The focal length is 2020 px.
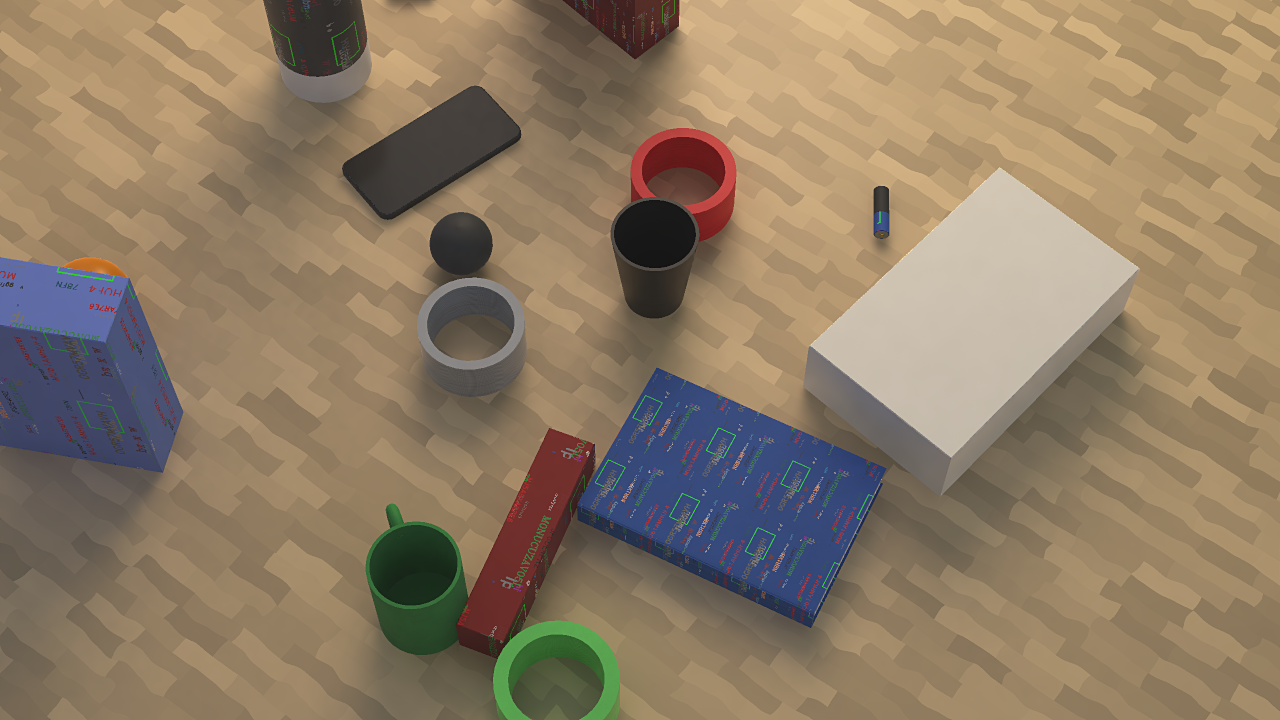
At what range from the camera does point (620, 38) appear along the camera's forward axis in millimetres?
1952

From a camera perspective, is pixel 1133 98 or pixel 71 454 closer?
pixel 71 454

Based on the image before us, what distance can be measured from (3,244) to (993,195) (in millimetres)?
899

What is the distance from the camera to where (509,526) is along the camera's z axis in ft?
5.445

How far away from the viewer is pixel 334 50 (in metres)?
1.871

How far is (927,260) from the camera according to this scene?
5.765 ft

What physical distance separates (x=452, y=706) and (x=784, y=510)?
12.47 inches

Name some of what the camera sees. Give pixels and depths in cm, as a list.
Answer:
- mug [416,579]: 167.8 cm

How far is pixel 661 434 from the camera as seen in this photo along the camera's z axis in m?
1.718

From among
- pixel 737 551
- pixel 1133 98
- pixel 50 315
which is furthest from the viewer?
pixel 1133 98

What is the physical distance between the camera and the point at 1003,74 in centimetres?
195.0

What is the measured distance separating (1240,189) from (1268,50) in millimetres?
172

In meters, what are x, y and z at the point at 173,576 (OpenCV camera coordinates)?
(-0.389, 0.180, 1.683)

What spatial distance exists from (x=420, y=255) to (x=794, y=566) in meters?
0.460

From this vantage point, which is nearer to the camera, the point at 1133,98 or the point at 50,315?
the point at 50,315

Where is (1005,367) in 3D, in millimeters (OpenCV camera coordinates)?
(308, 6, 1703)

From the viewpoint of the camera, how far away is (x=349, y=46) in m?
1.881

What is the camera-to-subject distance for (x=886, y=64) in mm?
1956
